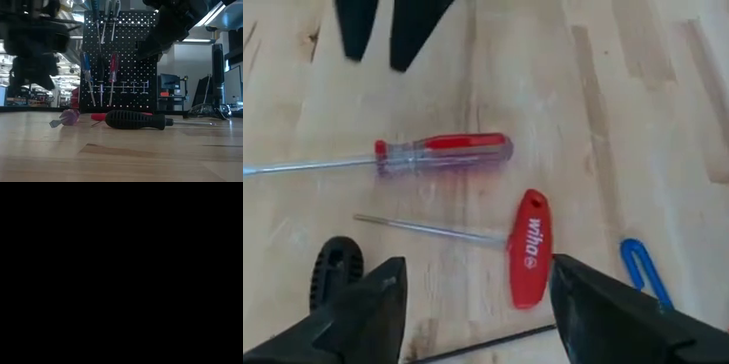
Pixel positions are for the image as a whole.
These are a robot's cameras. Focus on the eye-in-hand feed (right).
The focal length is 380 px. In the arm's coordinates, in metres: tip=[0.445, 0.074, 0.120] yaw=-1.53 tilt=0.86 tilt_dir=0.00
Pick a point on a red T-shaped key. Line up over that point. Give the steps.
Red T-shaped key: at (529, 249)
Going straight down, the gripper lands at: (448, 344)
Gap right in the picture ≈ 0.047 m
Gap up in the picture ≈ 0.053 m
Picture right, in the arm's axes = (cos(yaw), sin(yaw)) = (cos(-1.53), sin(-1.53)) = (0.041, -0.999)
Picture up, in the arm's axes = (-sin(yaw), cos(yaw)) = (0.999, 0.041)
Move = gap right × picture right + gap up × picture up = 0.047 × (0.041, -0.999) + 0.053 × (0.999, 0.041) = (0.055, -0.045) m
Target = tip + move = (0.445, 0.074) + (0.055, -0.045) = (0.500, 0.029) m
Distance to move = √(0.055² + (-0.045)²) = 0.071 m
Lined up already (within 0.02 m)? 0.071 ≥ 0.02, so no
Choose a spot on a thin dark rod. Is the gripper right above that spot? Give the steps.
Thin dark rod: at (473, 347)
Going straight down, the gripper lands at: (448, 344)
Gap right in the picture ≈ 0.015 m
Gap up in the picture ≈ -0.002 m
Picture right, in the arm's axes = (cos(yaw), sin(yaw)) = (cos(-1.53), sin(-1.53)) = (0.041, -0.999)
Picture up, in the arm's axes = (-sin(yaw), cos(yaw)) = (0.999, 0.041)
Move = gap right × picture right + gap up × picture up = 0.015 × (0.041, -0.999) + (-0.002) × (0.999, 0.041) = (-0.001, -0.015) m
Target = tip + move = (0.445, 0.074) + (-0.001, -0.015) = (0.444, 0.059) m
Distance to move = √((-0.001)² + (-0.015)²) = 0.015 m
Lined up (within 0.02 m)? 0.015 < 0.02, so yes
